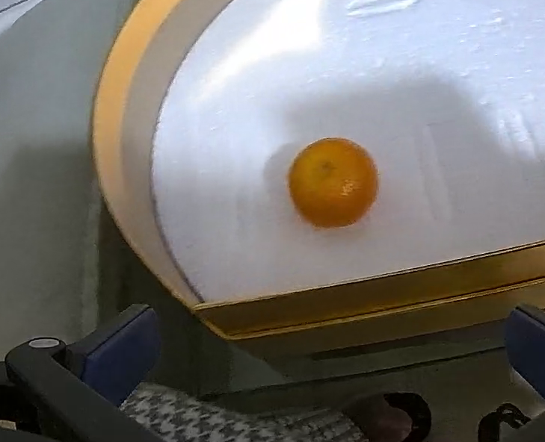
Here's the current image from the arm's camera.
Q1. Of point [327, 189] and point [294, 113], which sits deeper in the scene?
A1. My answer is point [294, 113].

Q2. What's the additional depth of point [175, 303] compared with the box near [480, 273]?
A2. My estimate is 17.3 centimeters.

Q3. Relative to the camera, is point [434, 199] nearer than point [152, 337]? Write 1 for yes and 0 for no.
A3. 0

Q4. How far does the camera sit from point [377, 163]?
A4. I'd estimate 31.8 centimeters.

Q5. Range to point [20, 217]?
A5. It's 39.2 centimeters away.

Q6. Measure how far point [175, 303] and the box near [480, 273] are from each other.
A6. About 23.5 centimeters.

Q7. Between point [327, 189] and point [377, 163], what's the distance?
A7. Just about 5.2 centimeters.

